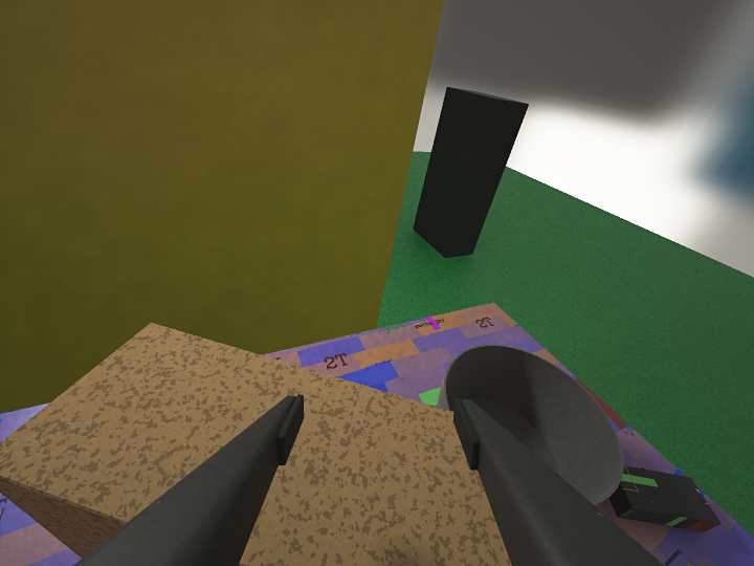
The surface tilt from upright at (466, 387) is 15°.
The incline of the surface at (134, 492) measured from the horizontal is 0°.
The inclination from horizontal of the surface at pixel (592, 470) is 81°.
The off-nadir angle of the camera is 55°.
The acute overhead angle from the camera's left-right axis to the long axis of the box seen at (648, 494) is 6°.
